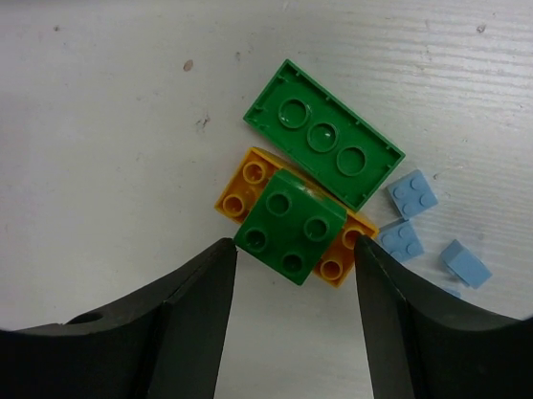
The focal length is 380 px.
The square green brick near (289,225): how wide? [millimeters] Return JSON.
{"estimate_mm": 31}
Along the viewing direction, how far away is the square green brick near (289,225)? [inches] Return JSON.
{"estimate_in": 5.5}
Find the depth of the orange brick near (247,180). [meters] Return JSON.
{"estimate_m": 0.156}
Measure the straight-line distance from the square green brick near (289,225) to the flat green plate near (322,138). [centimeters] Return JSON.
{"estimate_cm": 4.3}
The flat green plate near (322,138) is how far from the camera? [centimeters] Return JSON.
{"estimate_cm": 16.1}
